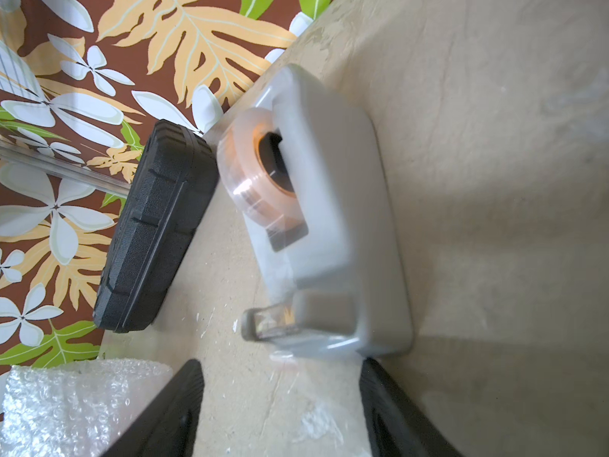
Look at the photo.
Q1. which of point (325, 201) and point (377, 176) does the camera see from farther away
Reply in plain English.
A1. Point (377, 176), by depth.

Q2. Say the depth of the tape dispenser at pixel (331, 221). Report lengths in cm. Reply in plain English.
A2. Its depth is about 9 centimetres.

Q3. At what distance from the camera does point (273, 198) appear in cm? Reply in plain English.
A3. Its depth is about 10 centimetres.

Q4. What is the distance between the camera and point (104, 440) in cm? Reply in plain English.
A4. I'd estimate 17 centimetres.

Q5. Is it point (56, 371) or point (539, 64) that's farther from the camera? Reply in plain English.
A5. Point (56, 371), I'd say.

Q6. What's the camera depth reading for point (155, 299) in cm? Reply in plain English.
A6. That's 31 centimetres.

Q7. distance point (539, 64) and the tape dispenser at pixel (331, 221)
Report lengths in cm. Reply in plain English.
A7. Best guess: 8 centimetres.

